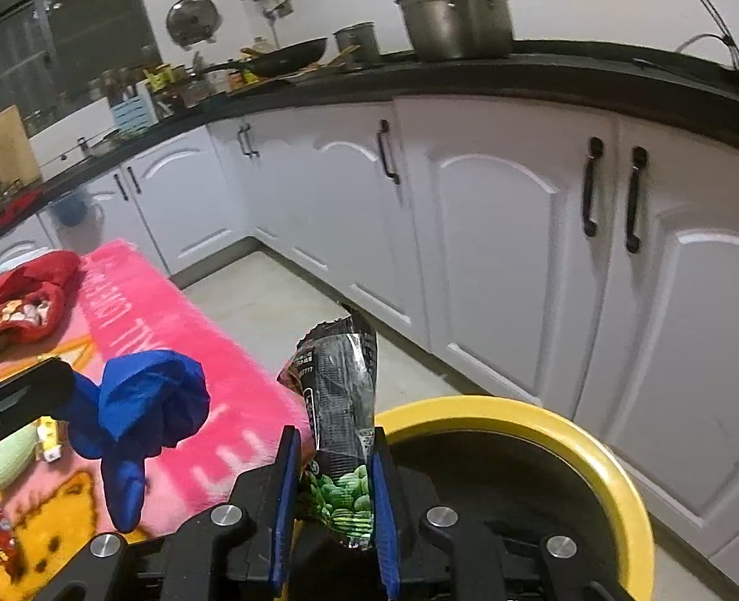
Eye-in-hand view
Question: If you measured straight from the surface at column 63, row 432 to the surface at column 308, row 69 with a ruler, what would you get? Answer in a sentence.
Answer: The distance from the surface at column 63, row 432 to the surface at column 308, row 69 is 100.3cm.

Question: Tell me the distance between the camera and the surface at column 631, row 215. Answer in a sentence.
Answer: The photo places the surface at column 631, row 215 at a depth of 36.5cm.

Question: What's the depth to the surface at column 312, row 141? Answer in a sentence.
Answer: The estimated depth of the surface at column 312, row 141 from the camera is 91.7cm.

Question: How far is the surface at column 24, row 444 from me, looking through this camera? Tell me briefly.
Answer: The surface at column 24, row 444 sits 24.7cm from the camera.

Question: is the surface at column 159, row 554 more distant from the lens than the surface at column 540, row 228
(yes/no)
Answer: no

Question: Where along the depth axis is the surface at column 63, row 432, counting from the camera? Answer in a sentence.
Answer: The distance from the camera to the surface at column 63, row 432 is 27.1cm.

Question: Tell me how far it is between the surface at column 631, row 215 and the surface at column 312, row 141. Answer in a sentence.
Answer: From the surface at column 631, row 215 to the surface at column 312, row 141 it is 75.4cm.

